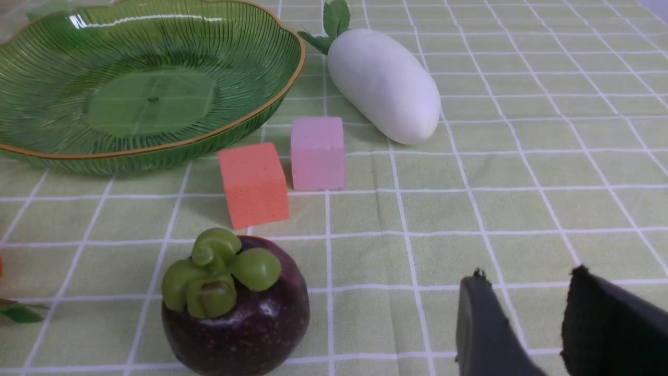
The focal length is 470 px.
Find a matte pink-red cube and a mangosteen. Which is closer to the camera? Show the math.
Matte pink-red cube: at (316, 137), depth ≈ 29.8 cm
Mangosteen: at (235, 294), depth ≈ 19.2 cm
Depths: 19.2 < 29.8
Answer: mangosteen
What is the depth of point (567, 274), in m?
0.269
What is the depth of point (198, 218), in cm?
29.6
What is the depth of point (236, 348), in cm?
19.2
